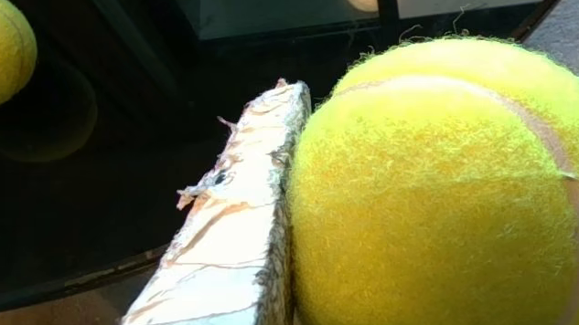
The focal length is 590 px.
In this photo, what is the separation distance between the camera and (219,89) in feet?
1.085

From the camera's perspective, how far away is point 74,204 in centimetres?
31.9

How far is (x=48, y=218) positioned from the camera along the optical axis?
0.319m

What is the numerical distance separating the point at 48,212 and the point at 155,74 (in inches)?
3.52

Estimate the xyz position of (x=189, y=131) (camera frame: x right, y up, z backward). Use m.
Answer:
(-0.051, 0.016, -0.323)

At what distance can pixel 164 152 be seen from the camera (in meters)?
0.321

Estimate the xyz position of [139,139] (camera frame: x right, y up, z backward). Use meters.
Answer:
(-0.077, 0.013, -0.328)

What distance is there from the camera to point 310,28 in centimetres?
33.6

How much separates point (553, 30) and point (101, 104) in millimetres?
660

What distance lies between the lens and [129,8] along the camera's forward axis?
371mm

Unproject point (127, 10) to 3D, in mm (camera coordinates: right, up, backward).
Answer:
(-94, 91, -371)

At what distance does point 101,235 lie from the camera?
308 mm

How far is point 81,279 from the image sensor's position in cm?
30.0

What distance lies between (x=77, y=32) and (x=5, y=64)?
0.058 m

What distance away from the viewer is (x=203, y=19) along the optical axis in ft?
1.165
